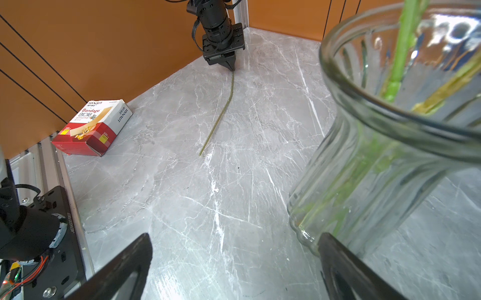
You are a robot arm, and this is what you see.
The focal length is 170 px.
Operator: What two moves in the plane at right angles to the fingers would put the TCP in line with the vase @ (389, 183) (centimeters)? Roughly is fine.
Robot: right: 9 centimetres, up: 3 centimetres
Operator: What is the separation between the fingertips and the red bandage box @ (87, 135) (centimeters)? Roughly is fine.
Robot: 42 centimetres
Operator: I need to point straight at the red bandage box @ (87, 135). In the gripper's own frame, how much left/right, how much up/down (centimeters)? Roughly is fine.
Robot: left: 31 centimetres, down: 6 centimetres
